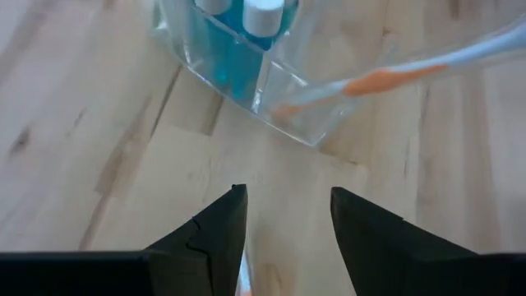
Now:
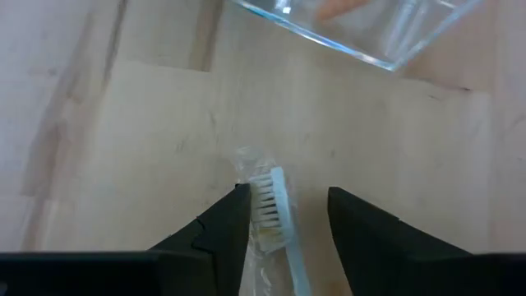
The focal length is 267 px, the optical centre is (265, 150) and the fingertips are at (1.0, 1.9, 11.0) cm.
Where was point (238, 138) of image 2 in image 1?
[221, 176]
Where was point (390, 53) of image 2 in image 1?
[313, 139]
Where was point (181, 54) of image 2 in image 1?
[196, 124]
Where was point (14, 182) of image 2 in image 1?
[90, 183]
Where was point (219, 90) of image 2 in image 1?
[215, 148]
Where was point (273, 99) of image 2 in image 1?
[244, 157]
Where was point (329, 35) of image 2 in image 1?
[281, 126]
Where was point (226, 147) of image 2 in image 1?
[214, 180]
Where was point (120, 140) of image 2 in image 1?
[155, 167]
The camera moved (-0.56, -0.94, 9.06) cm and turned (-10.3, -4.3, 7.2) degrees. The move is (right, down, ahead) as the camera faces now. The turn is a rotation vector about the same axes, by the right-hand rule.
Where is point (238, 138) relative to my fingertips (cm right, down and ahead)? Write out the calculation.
Same point in image 1: (221, 176)
Lens distortion: small
Corrected for the turn = (221, 176) rotated by (10.3, 4.3, -7.2) degrees = (242, 132)
Disparity in y = 132 - 138 = -6 px, too small to triangulate
Estimated depth ~ 11.3 cm
Right of the camera = (x - centre x) * depth / focal length = (238 - 265) * 11.3 / 267 = -1.1 cm
Down from the camera = (y - centre y) * depth / focal length = (138 - 150) * 11.3 / 267 = -0.5 cm
Offset = (right, down, depth) - fingertips = (-1.1, -0.5, 11.3) - (1.0, 1.9, 11.0) = (-2.1, -2.4, 0.3) cm
Would closing now pinch that exact spot? no
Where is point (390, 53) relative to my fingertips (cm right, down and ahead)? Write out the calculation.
Same point in image 1: (313, 139)
Lens distortion: small
Corrected for the turn = (313, 139) rotated by (10.3, 4.3, -7.2) degrees = (331, 82)
Disparity in x = 331 - 390 = -59 px
Pixels from centre = 331 - 265 = 66 px
Depth = (focal length * move right - pixels from centre * move ahead) / disparity = (267 * (-0.56) - 66 * 9.06) / (-59) = (-149.52 - 597.96) / (-59) = -747.48 / (-59) = 12.7 cm
Right of the camera = (x - centre x) * depth / focal length = (390 - 265) * 12.7 / 267 = 5.9 cm
Down from the camera = (y - centre y) * depth / focal length = (53 - 150) * 12.7 / 267 = -4.6 cm
Offset = (right, down, depth) - fingertips = (5.9, -4.6, 12.7) - (1.0, 1.9, 11.0) = (4.9, -6.5, 1.7) cm
Would closing now pinch that exact spot? no
